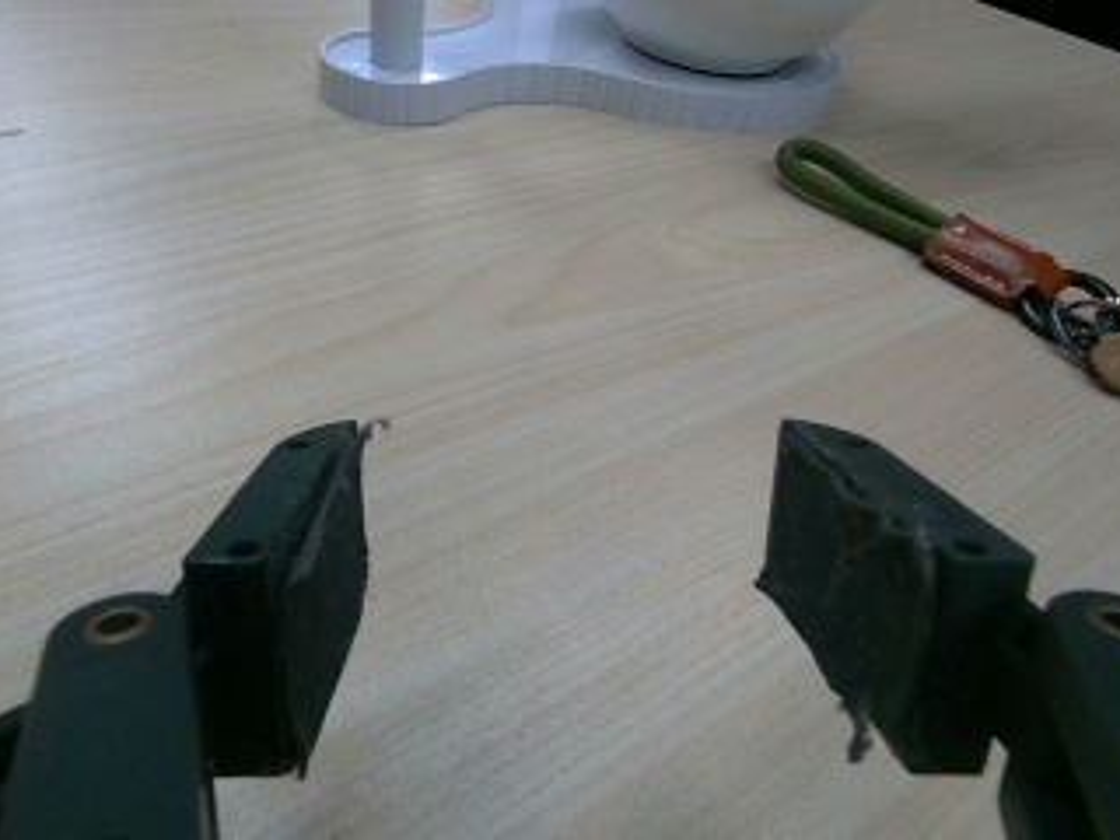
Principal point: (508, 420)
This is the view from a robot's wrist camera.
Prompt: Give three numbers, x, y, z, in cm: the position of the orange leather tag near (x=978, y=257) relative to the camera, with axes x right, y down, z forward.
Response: [15.0, -5.2, 24.1]

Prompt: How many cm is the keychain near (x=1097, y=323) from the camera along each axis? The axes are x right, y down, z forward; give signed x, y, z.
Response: [17.5, -2.9, 22.4]

